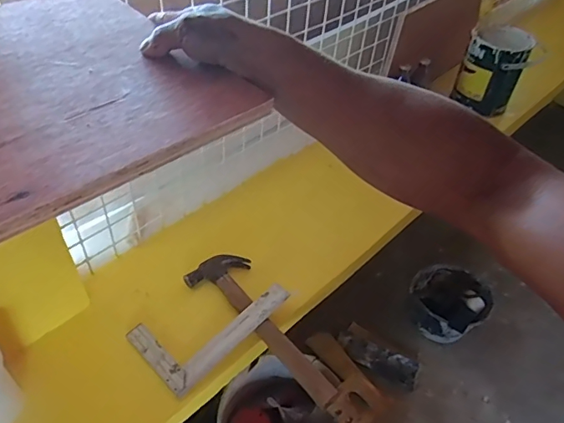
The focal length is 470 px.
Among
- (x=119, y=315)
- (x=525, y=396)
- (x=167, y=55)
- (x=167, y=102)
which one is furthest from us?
(x=525, y=396)

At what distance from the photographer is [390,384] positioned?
4.983 feet

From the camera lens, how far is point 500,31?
1.316 metres

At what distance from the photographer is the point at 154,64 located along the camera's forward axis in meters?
0.418

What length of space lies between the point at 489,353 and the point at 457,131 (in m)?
1.415

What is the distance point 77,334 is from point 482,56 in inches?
46.41

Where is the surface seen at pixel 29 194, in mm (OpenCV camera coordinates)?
(-160, -11, 295)

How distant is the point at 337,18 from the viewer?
1.021m

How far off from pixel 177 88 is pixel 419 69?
3.301 ft

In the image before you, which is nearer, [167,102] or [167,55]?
[167,102]

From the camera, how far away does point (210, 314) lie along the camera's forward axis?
893mm

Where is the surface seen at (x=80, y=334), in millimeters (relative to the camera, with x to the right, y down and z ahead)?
(-357, 218, 827)

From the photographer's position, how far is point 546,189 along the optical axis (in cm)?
31.5

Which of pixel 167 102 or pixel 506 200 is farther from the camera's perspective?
pixel 167 102

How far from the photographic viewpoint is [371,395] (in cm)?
97.2

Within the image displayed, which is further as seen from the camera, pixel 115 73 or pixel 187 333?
pixel 187 333

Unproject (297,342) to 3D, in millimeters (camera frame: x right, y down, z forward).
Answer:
(55, 457, 1642)

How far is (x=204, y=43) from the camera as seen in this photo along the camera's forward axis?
0.405 m

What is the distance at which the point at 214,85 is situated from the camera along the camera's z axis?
0.403 metres

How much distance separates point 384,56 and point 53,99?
3.389 ft

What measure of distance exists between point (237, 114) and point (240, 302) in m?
0.552

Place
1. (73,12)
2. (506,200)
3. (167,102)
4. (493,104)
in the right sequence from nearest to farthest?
(506,200)
(167,102)
(73,12)
(493,104)

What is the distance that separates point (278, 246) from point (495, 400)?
0.890m
